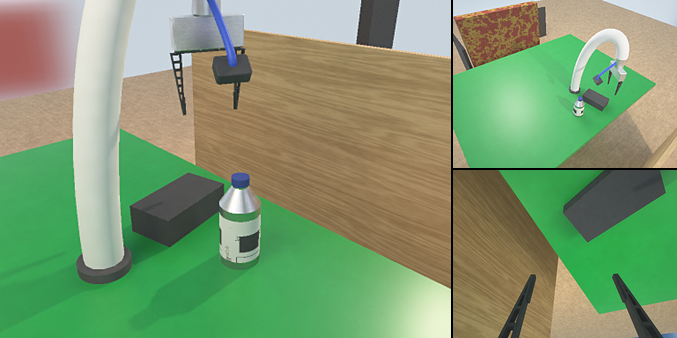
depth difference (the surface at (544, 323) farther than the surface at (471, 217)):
188 mm
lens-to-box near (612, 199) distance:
221 mm
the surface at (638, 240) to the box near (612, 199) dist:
188 mm
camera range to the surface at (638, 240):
341 mm
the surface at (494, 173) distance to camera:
761 mm
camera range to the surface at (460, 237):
426 mm
